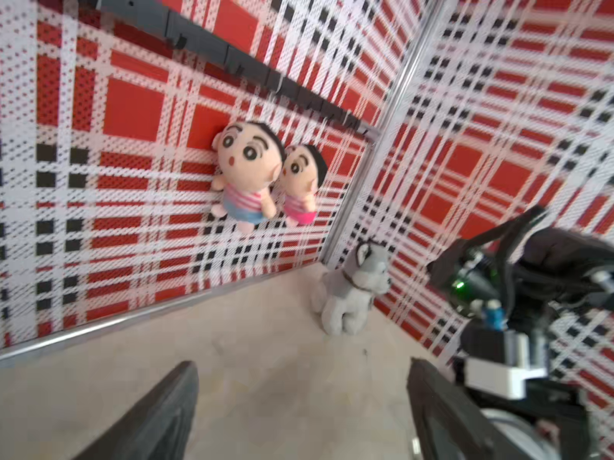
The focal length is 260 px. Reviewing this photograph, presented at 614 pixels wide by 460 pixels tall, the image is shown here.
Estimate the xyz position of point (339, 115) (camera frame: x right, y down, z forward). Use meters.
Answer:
(0.076, -0.253, 0.610)

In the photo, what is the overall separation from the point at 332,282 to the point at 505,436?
613 mm

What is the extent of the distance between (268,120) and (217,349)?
1.420 feet

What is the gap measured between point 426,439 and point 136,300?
0.588m

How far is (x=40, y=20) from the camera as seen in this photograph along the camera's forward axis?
0.825 feet

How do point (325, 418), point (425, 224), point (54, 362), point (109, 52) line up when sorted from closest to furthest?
point (109, 52) < point (54, 362) < point (325, 418) < point (425, 224)

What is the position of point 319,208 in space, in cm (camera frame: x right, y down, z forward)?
(3.9, -6.6, 84.6)

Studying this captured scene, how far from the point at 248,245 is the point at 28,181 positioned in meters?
0.444

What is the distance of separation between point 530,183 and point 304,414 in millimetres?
714

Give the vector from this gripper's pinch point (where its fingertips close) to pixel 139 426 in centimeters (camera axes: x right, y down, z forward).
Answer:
(-4.1, -0.3, -3.1)

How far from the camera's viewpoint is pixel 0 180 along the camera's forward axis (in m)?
0.290

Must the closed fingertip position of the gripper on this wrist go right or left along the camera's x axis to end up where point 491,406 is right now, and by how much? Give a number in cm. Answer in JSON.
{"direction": "right", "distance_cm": 17.7}

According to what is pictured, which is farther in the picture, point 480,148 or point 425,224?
point 425,224

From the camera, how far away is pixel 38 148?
30.0 centimetres

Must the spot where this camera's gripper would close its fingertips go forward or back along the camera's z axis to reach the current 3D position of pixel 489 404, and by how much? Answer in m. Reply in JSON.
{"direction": "forward", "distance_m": 0.157}

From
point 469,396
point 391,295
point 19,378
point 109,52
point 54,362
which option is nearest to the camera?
point 469,396

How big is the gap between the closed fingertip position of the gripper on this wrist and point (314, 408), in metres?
0.444

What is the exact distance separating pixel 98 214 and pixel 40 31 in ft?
0.718

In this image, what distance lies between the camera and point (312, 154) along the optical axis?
1.780 feet

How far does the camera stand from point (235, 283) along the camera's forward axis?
68.8 cm

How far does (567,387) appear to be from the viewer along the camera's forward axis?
0.229 metres

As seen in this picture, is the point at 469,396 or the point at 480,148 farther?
the point at 480,148

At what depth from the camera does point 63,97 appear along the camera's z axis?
292 mm

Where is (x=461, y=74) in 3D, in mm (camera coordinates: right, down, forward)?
(424, -401, 714)

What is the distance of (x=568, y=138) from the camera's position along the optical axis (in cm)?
60.0

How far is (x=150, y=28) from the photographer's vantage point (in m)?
0.284

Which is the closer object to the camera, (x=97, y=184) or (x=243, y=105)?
(x=97, y=184)
